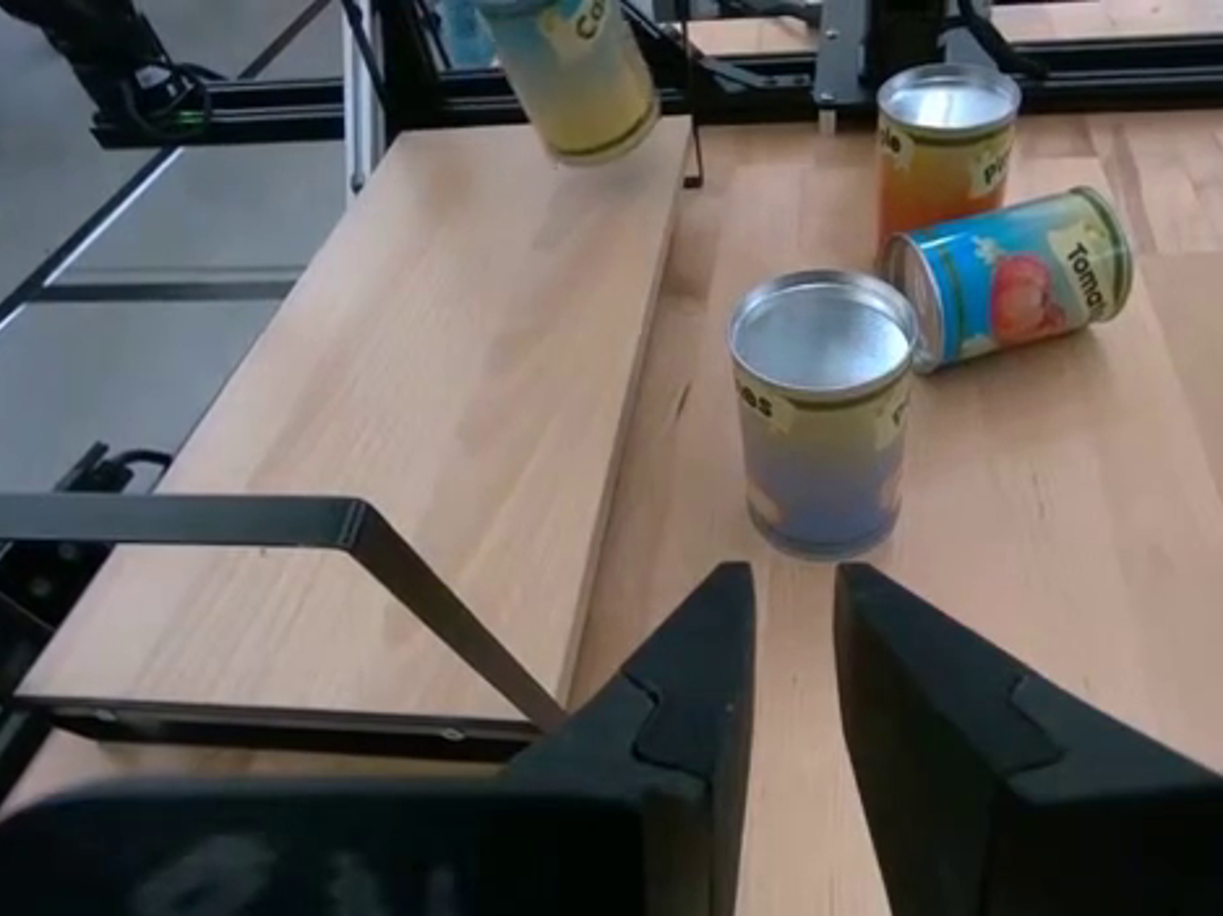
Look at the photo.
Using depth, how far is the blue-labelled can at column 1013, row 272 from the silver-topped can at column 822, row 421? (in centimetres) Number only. 14.8
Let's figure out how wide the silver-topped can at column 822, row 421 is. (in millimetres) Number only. 59
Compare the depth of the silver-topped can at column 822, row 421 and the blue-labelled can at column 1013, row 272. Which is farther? blue-labelled can
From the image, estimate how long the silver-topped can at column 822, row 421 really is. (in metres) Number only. 0.115
